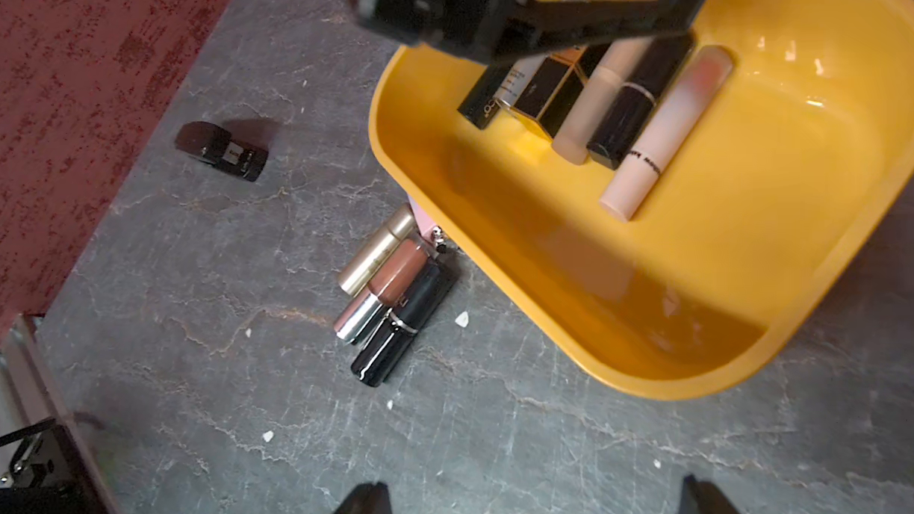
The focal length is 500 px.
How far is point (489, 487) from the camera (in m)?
0.249
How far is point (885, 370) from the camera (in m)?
0.192
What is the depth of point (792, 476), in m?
0.194
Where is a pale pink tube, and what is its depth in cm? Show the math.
Location: (689, 96)
Edge pixels: (610, 212), (722, 48)
Size in the image = √((722 - 610)² + (212 - 48)²) = 199 px
Physical size ≈ 9.6 cm
Distance = focal length · physical size / size in the image = 500 · 9.6 / 199 = 24.1 cm
